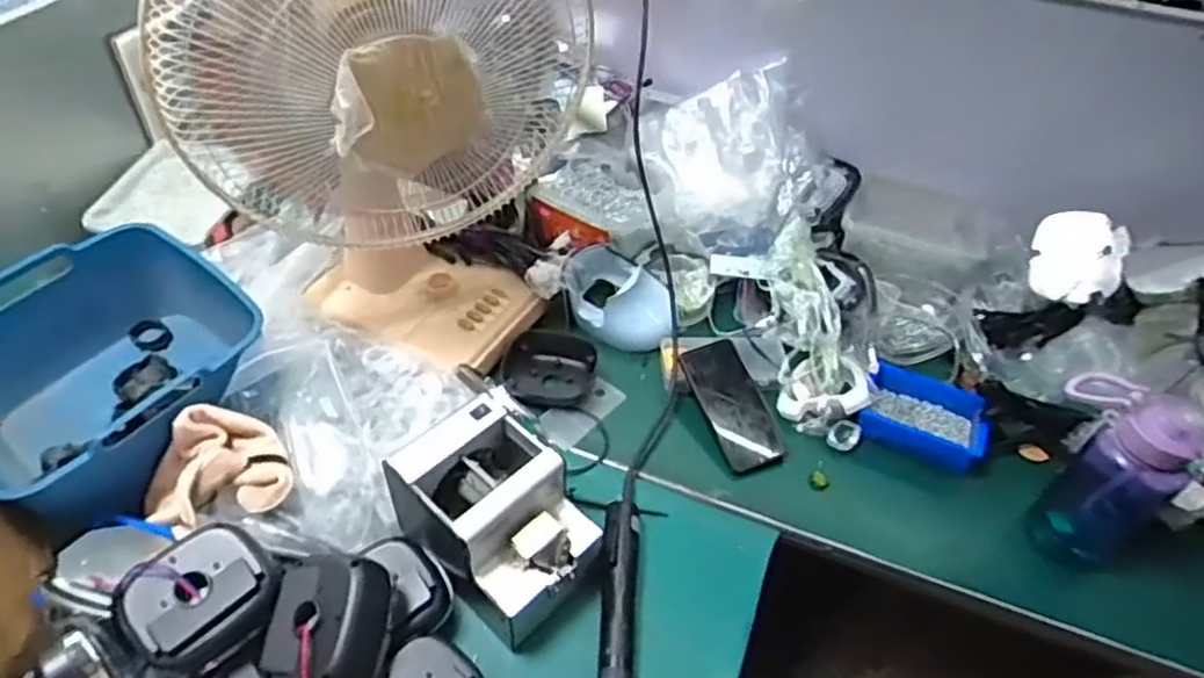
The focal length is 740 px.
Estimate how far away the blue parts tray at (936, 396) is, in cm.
92.1
